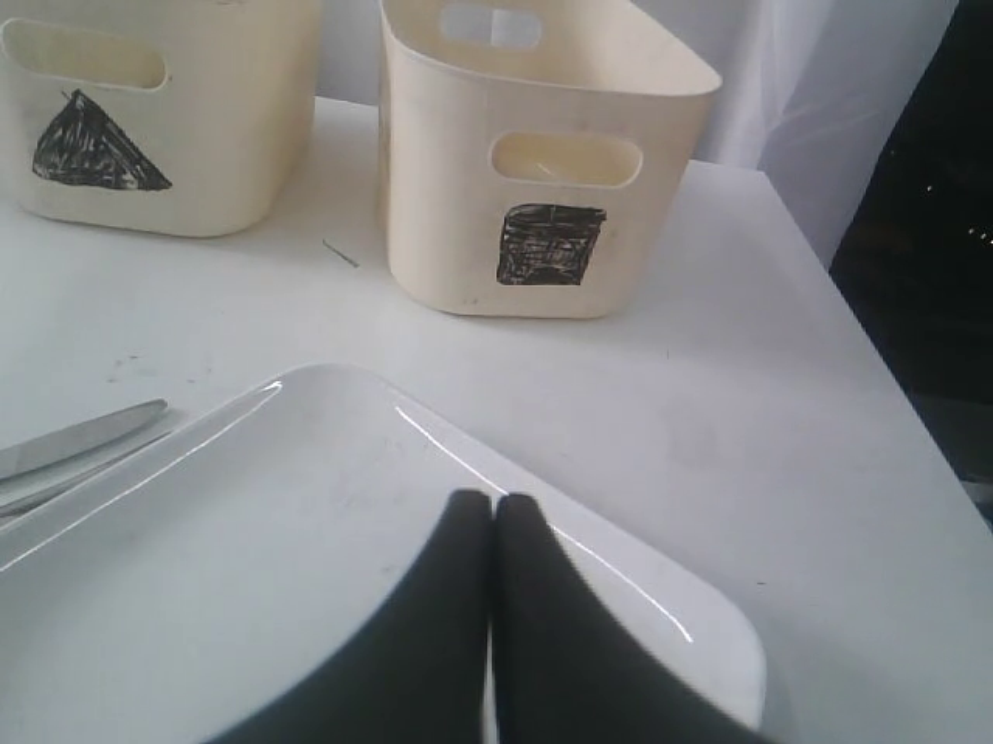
How far in the gripper's pointing direction does the large white plate at pixel (309, 543) lie beyond the fingertips?
The large white plate at pixel (309, 543) is 14.5 centimetres ahead.
Sideways, where's the large white plate at pixel (309, 543) compared to the fingertips?
Probably 6.8 centimetres left.
